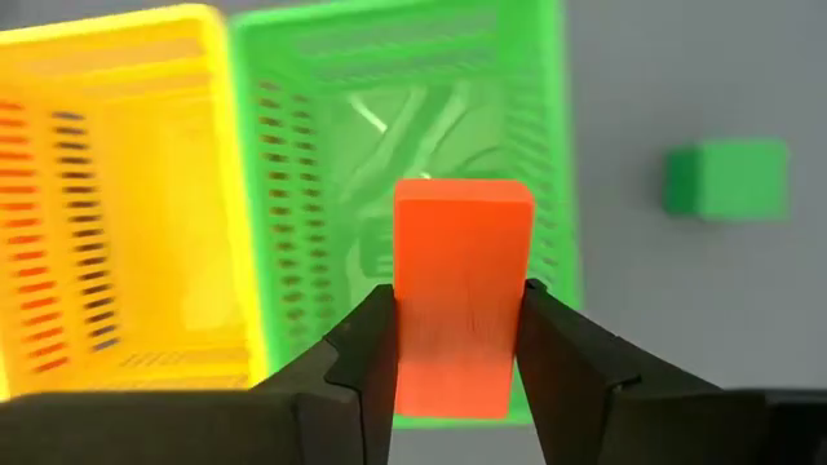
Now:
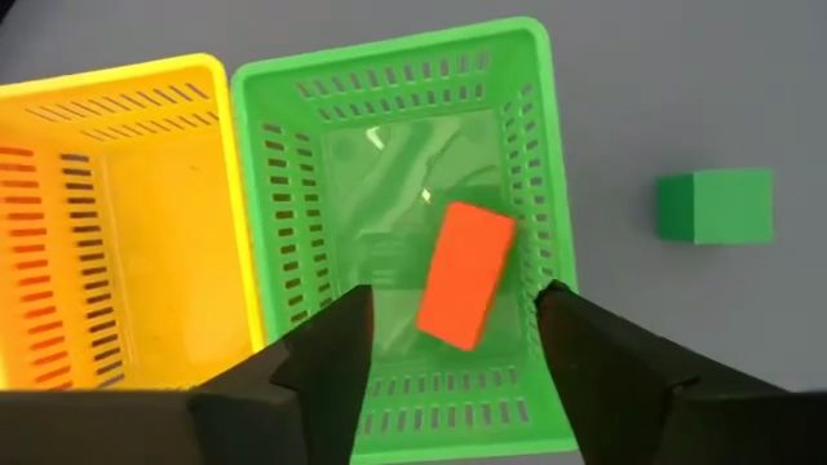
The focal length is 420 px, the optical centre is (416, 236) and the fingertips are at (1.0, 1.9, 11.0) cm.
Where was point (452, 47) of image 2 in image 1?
[464, 4]
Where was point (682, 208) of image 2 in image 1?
[692, 181]
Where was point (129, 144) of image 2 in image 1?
[123, 102]
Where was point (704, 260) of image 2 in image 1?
[712, 235]
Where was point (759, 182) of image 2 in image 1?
[773, 156]
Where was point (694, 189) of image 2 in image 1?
[706, 163]
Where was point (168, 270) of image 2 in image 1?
[163, 238]
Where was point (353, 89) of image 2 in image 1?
[356, 47]
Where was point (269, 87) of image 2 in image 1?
[270, 40]
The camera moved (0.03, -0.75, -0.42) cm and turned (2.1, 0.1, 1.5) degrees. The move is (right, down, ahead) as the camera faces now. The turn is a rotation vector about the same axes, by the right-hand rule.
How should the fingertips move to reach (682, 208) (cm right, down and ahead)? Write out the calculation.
In image 1: (692, 181)
Lens distortion: small
Corrected for the turn = (692, 181) rotated by (-2.1, -0.1, -1.5) degrees = (688, 189)
Parallax in y = 189 - 208 = -19 px
Pixels from centre = 189 - 236 = -47 px
Depth = (focal length * move down - pixels from centre * move ahead) / parallax = (420 * (-0.75) - (-47) * (-0.42)) / (-19) = (-315 - 19.74) / (-19) = -334.74 / (-19) = 17.6 cm
Right of the camera ~ 11.3 cm
Down from the camera ~ -1.2 cm
Offset = (right, down, depth) - fingertips = (11.3, -1.2, 17.6) - (1.0, 1.9, 11.0) = (10.3, -3.1, 6.6) cm
Would closing now pinch that exact spot? no
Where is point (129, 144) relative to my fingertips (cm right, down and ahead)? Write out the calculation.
In image 1: (123, 102)
Lens distortion: small
Corrected for the turn = (123, 102) rotated by (-2.1, -0.1, -1.5) degrees = (122, 126)
Parallax in y = 126 - 144 = -18 px
Pixels from centre = 126 - 236 = -110 px
Depth = (focal length * move down - pixels from centre * move ahead) / parallax = (420 * (-0.75) - (-110) * (-0.42)) / (-18) = (-315 - 46.2) / (-18) = -361.2 / (-18) = 20.1 cm
Right of the camera ~ -13.9 cm
Down from the camera ~ -4.5 cm
Offset = (right, down, depth) - fingertips = (-13.9, -4.5, 20.1) - (1.0, 1.9, 11.0) = (-14.9, -6.4, 9.1) cm
Would closing now pinch that exact spot? no
